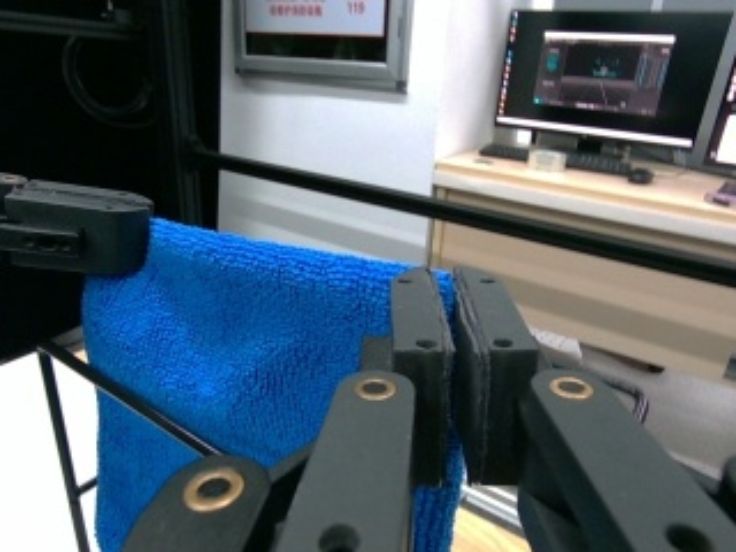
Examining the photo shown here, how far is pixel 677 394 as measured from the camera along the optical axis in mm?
1643

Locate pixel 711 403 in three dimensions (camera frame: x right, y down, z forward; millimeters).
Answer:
(1155, 429, 1602)

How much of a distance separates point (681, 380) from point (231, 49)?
190.8cm

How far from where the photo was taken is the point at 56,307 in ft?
5.32

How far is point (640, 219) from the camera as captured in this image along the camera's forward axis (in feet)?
3.63

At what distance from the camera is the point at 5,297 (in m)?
1.49

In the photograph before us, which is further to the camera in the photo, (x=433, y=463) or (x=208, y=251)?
(x=208, y=251)

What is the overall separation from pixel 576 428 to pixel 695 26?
164.0 centimetres

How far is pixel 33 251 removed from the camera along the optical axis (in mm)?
166

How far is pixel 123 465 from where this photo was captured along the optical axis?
0.20 m

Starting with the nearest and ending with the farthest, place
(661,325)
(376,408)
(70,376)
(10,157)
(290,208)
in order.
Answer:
1. (376,408)
2. (70,376)
3. (661,325)
4. (10,157)
5. (290,208)

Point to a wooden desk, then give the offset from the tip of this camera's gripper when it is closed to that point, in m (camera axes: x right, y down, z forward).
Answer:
[649,208], offset (0.628, -0.161, 0.988)

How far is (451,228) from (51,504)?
1181 mm

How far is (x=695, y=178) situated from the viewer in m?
1.34

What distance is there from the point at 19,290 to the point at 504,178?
142.6 centimetres

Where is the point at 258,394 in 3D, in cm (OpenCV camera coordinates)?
(-3.4, 3.7, 15.8)

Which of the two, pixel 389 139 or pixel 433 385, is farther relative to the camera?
pixel 389 139

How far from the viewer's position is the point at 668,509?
46 millimetres
